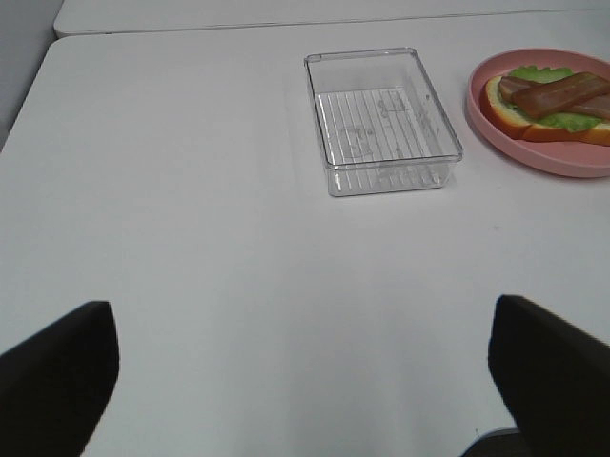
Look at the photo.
1. How do the spot at (242, 304) and the spot at (371, 120) compare, which is closer to the camera?
the spot at (242, 304)
2. Camera-to-spot at (299, 112) range? Measure in centimetres.
56.4 centimetres
3. Which is further into the scene, the spot at (562, 246) or the spot at (596, 112)?
the spot at (596, 112)
4. In this picture, how far from the camera is the spot at (142, 243)? Measure in centimetres.
44.0 centimetres
